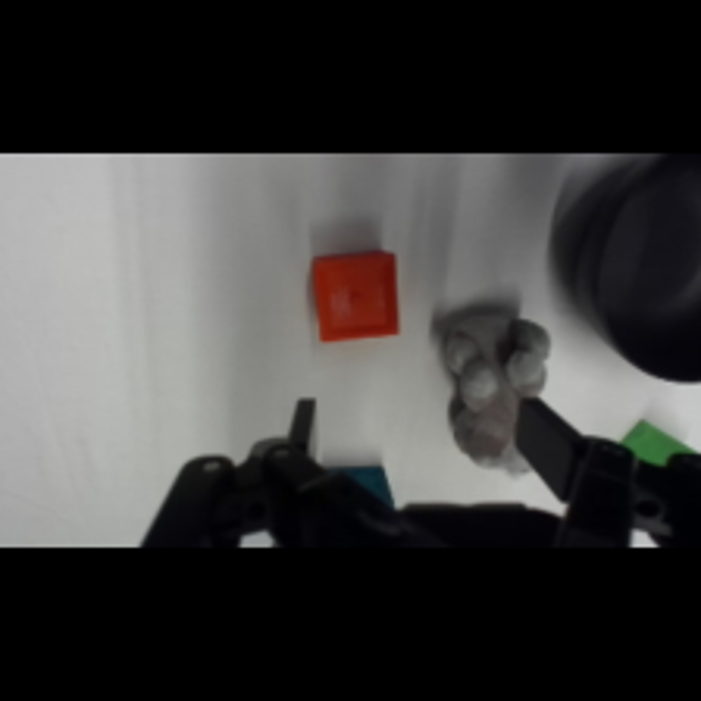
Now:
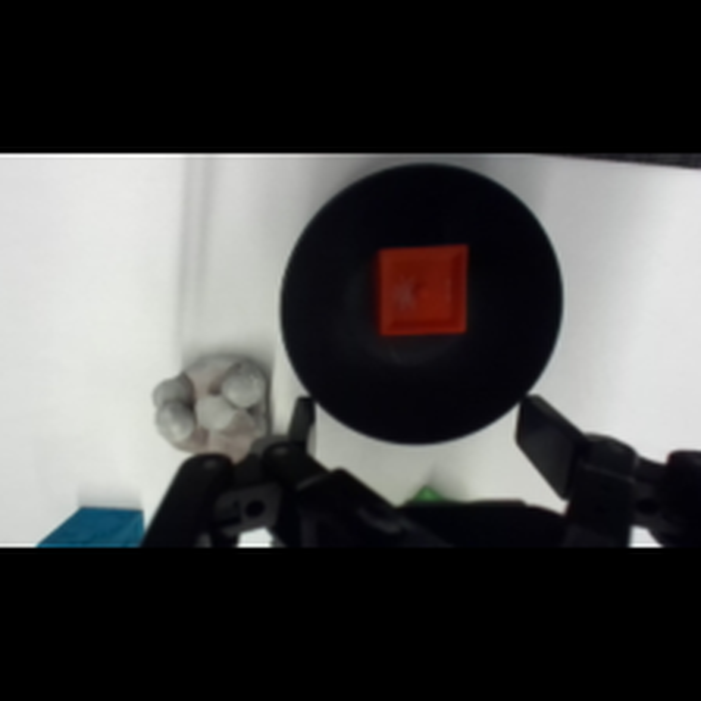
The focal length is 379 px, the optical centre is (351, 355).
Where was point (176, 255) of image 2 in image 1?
[434, 214]
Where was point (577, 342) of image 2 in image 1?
out of view
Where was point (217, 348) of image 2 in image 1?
[466, 307]
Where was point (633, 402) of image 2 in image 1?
out of view
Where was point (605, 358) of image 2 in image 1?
out of view
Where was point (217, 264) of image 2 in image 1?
[474, 222]
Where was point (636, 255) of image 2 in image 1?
out of view
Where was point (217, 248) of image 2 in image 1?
[475, 205]
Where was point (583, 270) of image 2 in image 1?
out of view
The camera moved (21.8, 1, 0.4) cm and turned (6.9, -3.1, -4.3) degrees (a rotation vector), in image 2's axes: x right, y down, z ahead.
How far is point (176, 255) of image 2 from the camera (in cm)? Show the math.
Match in image 1: (434, 214)
Lens distortion: small
With the camera's turn undone = (434, 214) rotated by (-6.9, 3.1, 4.3) degrees = (461, 270)
Shift in x = 461 - 176 = 285 px
Pixels from centre = 461 - 351 = 110 px
Depth = (focal length · move right - pixels from centre · move ahead) / shift = (379 · 21.8 - 110 · 0.4) / 285 = (8262.2 - 44) / 285 = 8218.2 / 285 = 28.8 cm
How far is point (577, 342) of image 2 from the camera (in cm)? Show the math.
Match in image 1: out of view, so can't triangulate
Estimated depth ≈ 29.8 cm
